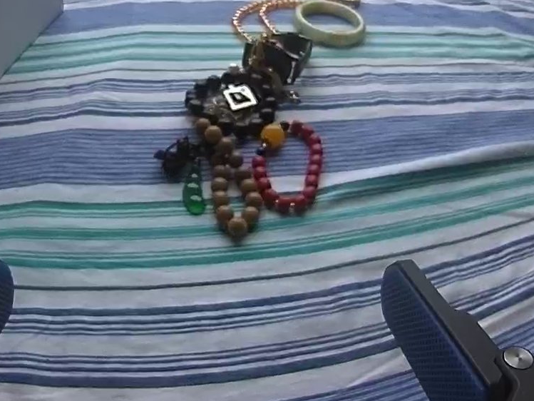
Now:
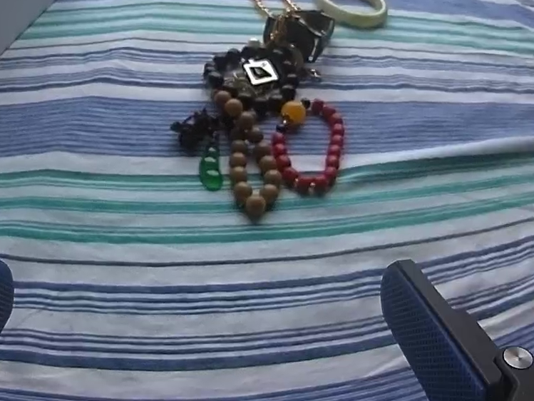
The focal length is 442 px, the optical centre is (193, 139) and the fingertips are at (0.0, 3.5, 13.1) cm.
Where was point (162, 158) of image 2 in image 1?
[146, 186]
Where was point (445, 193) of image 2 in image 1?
[425, 205]
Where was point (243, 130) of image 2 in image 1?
[224, 155]
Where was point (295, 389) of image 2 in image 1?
[281, 400]
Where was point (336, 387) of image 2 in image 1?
[321, 397]
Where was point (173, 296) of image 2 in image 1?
[160, 317]
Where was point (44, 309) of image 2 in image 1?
[39, 333]
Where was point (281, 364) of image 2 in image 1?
[266, 377]
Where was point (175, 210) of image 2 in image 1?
[160, 235]
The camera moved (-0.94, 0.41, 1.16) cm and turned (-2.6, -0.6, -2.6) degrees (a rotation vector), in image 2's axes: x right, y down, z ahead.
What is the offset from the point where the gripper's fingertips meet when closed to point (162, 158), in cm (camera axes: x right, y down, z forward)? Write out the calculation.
Match in image 1: (146, 186)
Lens distortion: small
Without the rotation = (146, 186) rotated by (2.6, 0.6, 2.6) degrees = (149, 164)
Shift in x = 149 - 162 = -13 px
Pixels from centre = 149 - 193 = -44 px
Depth = (focal length * move right - pixels from centre * move ahead) / shift = (442 * (-0.94) - (-44) * 1.16) / (-13) = (-415.48 - (-51.04)) / (-13) = -364.44 / (-13) = 28.0 cm
Right of the camera = (x - centre x) * depth / focal length = (162 - 193) * 28.0 / 442 = -2.0 cm
Down from the camera = (y - centre y) * depth / focal length = (158 - 139) * 28.0 / 442 = 1.2 cm
Offset = (right, down, depth) - fingertips = (-2.0, 1.2, 28.0) - (0.0, 3.5, 13.1) = (-2.0, -2.3, 14.9) cm
Is that point where the fingertips would close? no
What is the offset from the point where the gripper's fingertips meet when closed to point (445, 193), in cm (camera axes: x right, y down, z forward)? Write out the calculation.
Match in image 1: (425, 205)
Lens distortion: too large to triangulate
Depth by eye ~ 26.4 cm
Right of the camera ~ 17.1 cm
Down from the camera ~ 3.7 cm
Offset = (right, down, depth) - fingertips = (17.1, 3.7, 26.4) - (0.0, 3.5, 13.1) = (17.1, 0.2, 13.3) cm
Is that point where the fingertips would close? no
